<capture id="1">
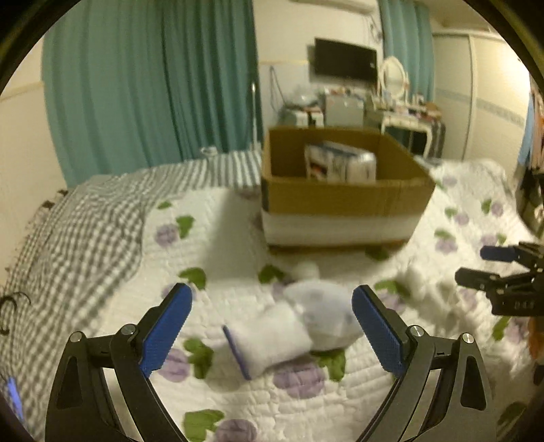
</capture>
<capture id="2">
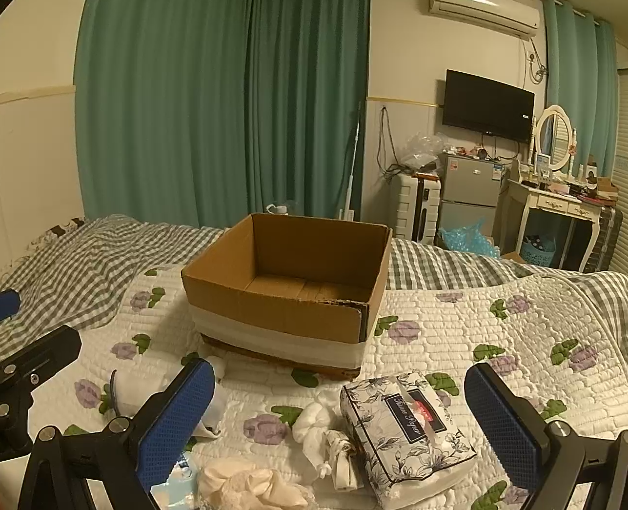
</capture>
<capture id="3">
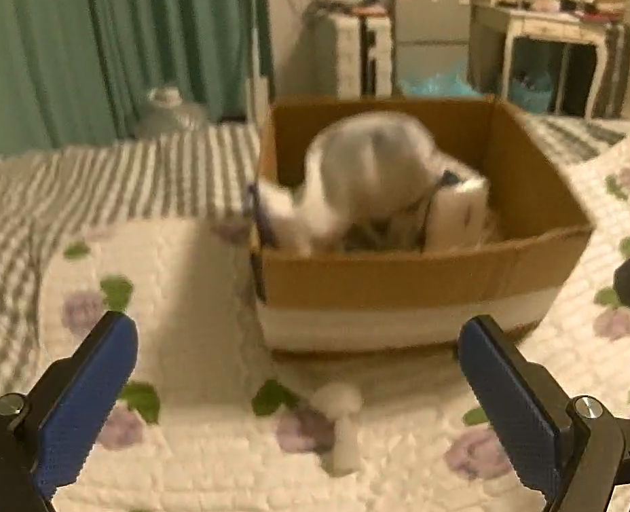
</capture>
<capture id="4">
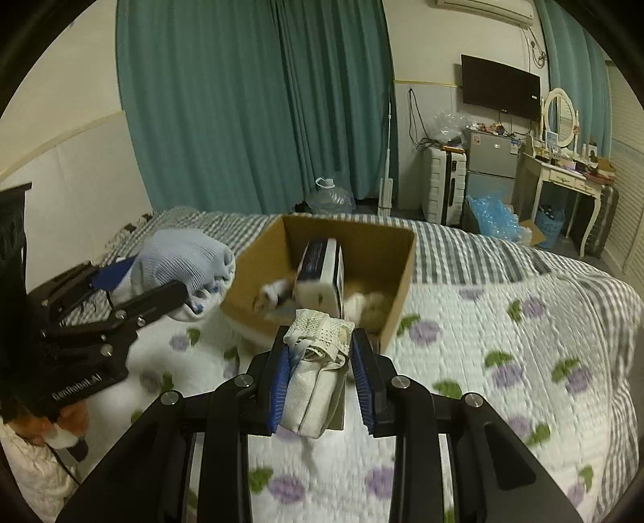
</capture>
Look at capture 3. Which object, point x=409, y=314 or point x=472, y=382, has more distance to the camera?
Point x=409, y=314.
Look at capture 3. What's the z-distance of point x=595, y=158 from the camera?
Approximately 469 millimeters.
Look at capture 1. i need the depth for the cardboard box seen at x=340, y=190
Approximately 199 millimeters.
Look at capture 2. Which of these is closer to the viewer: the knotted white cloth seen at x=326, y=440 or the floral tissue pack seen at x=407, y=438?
The floral tissue pack.
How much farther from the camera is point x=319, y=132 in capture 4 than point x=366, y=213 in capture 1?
1772 millimeters.
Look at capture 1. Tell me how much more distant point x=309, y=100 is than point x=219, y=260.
Approximately 1292 millimeters.
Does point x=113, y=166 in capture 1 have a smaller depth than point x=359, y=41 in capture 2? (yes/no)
Yes.
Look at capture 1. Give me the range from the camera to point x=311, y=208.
Approximately 215 millimeters.
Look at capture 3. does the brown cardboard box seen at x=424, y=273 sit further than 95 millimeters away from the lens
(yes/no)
Yes.
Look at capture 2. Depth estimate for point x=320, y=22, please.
Approximately 1802 millimeters.
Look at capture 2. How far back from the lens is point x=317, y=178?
Approximately 2284 millimeters.
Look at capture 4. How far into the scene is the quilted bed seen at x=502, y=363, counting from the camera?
Approximately 259 millimeters.
